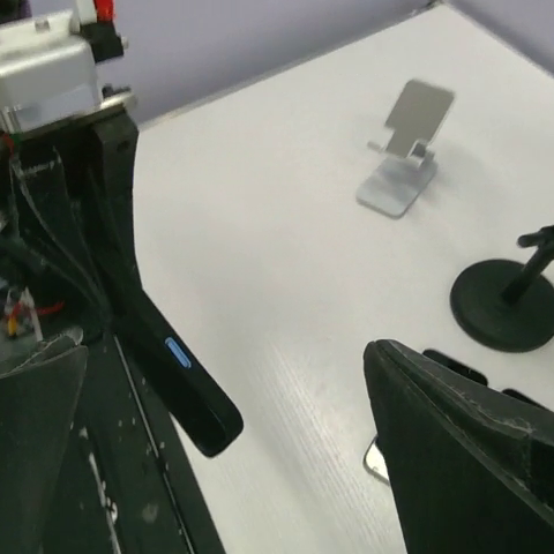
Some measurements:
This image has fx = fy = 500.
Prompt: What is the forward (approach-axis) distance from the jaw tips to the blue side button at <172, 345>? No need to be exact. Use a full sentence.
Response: The along-axis distance from the fingertips to the blue side button at <172, 345> works out to 6 cm.

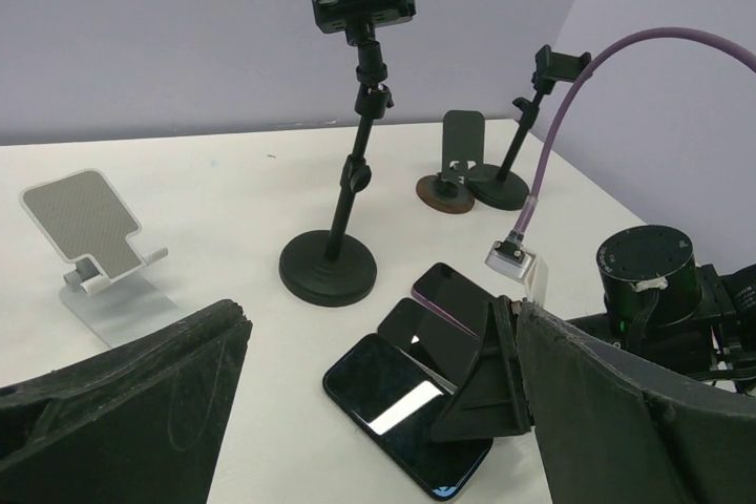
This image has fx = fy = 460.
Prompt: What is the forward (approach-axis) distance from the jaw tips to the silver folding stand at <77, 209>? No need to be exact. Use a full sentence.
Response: The along-axis distance from the fingertips to the silver folding stand at <77, 209> works out to 18 cm.

